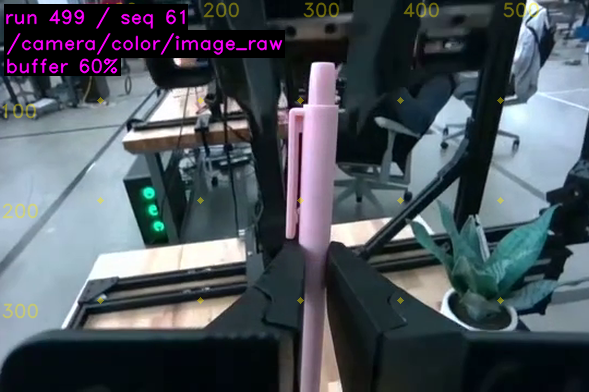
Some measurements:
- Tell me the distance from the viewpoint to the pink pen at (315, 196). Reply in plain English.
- Seen from the camera, the pink pen at (315, 196) lies at a depth of 10 cm.
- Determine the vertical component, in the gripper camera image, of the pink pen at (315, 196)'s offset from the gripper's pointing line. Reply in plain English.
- From the hand camera's perspective, the pink pen at (315, 196) is offset from the gripper centerline by 2 cm up.
